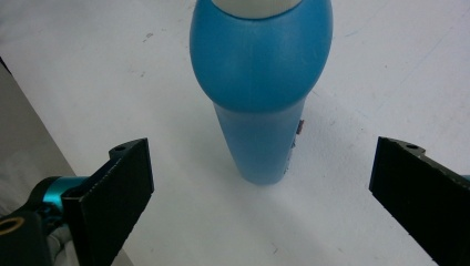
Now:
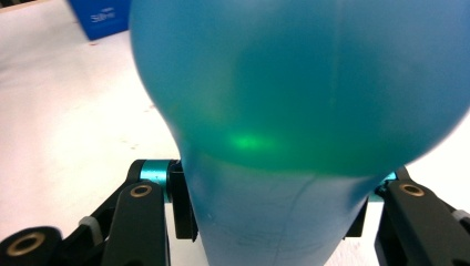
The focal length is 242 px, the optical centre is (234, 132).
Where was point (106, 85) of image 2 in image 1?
[101, 22]
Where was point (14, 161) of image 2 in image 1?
[51, 101]
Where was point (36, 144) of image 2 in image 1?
[61, 86]
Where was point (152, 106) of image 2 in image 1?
[148, 35]
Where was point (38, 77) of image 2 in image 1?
[36, 24]
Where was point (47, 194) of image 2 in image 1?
[85, 122]
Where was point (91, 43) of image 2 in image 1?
out of view
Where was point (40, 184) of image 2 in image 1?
[78, 116]
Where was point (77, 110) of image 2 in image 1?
[83, 50]
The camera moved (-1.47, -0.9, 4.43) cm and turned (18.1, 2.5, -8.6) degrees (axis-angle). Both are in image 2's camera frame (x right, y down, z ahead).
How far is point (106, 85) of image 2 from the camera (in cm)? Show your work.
In image 1: (101, 22)
Lens distortion: small
Without the rotation = (101, 22) rotated by (-18.1, -2.5, 8.6) degrees = (112, 86)
Disparity in x = 112 - 106 = 6 px, too small to triangulate
Depth by eye ≈ 31.1 cm
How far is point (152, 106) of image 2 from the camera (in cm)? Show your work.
In image 1: (148, 35)
Lens distortion: small
Without the rotation = (148, 35) rotated by (-18.1, -2.5, 8.6) degrees = (152, 104)
Disparity in y = 104 - 106 = -2 px, too small to triangulate
Depth by eye ≈ 28.5 cm
